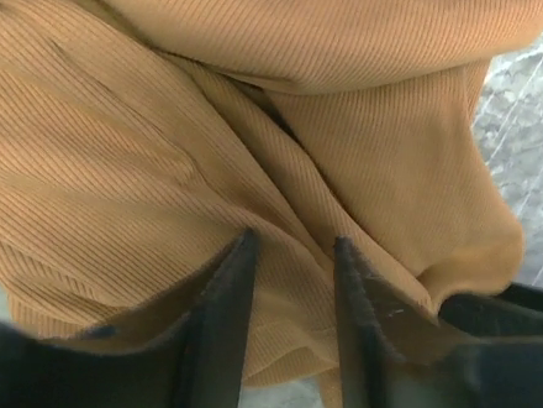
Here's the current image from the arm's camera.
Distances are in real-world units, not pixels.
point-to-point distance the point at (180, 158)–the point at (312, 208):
0.046m
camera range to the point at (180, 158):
0.145m
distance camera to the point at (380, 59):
0.131m
